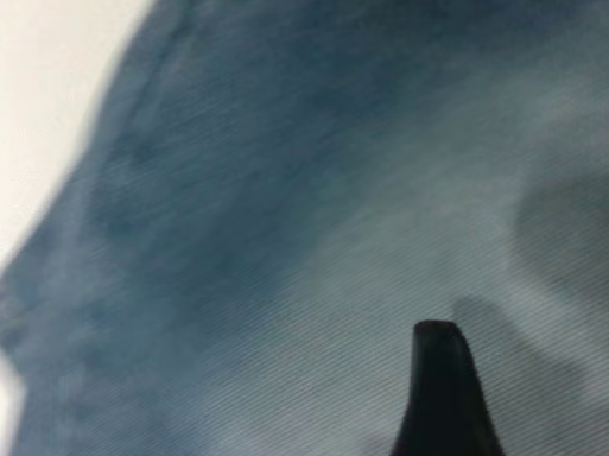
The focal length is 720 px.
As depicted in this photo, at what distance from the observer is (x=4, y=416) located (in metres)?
0.237

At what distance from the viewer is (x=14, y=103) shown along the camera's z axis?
9.67 inches

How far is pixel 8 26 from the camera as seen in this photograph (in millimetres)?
249

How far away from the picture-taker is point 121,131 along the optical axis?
0.225 m

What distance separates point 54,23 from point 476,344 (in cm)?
17.4

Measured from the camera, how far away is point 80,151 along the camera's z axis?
0.234m

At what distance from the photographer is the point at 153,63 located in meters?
0.223

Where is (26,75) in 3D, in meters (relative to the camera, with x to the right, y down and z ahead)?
(-0.092, -0.051, 0.245)

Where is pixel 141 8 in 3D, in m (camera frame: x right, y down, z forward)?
(-0.051, -0.069, 0.229)

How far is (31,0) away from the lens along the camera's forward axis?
0.806 feet

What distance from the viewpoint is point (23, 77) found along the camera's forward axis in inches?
9.65

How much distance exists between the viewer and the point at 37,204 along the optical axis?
0.239m

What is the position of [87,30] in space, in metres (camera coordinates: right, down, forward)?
(-0.070, -0.064, 0.237)
